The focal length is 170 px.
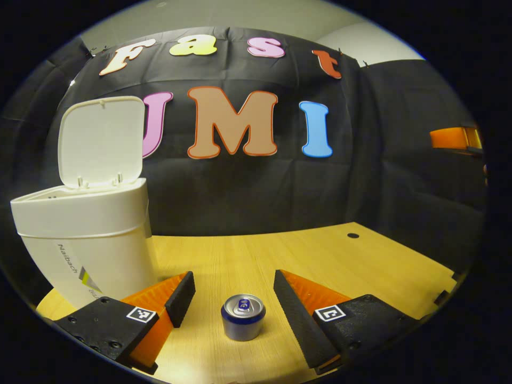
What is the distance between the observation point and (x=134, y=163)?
249 mm

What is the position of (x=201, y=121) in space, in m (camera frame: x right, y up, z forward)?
(-0.177, 0.273, 0.502)

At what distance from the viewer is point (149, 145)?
488mm

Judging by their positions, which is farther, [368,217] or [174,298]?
[368,217]

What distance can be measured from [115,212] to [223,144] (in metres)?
0.49

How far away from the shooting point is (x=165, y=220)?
0.58 metres

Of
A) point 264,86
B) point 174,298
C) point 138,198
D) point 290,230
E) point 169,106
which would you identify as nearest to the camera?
point 174,298

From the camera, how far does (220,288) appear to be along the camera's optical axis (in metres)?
0.33

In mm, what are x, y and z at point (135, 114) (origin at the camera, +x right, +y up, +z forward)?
(-217, 167, 221)

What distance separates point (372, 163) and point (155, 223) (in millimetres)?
1022

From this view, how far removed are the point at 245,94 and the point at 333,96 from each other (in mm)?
401

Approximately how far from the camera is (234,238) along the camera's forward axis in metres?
0.61

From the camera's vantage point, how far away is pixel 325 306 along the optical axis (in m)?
0.08

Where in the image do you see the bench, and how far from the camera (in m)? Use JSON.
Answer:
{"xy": [319, 261], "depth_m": 0.455}

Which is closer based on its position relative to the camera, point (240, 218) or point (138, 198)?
point (138, 198)

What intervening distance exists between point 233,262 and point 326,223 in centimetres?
48.2

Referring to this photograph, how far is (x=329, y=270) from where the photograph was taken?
406 millimetres

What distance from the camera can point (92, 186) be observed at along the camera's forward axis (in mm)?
204
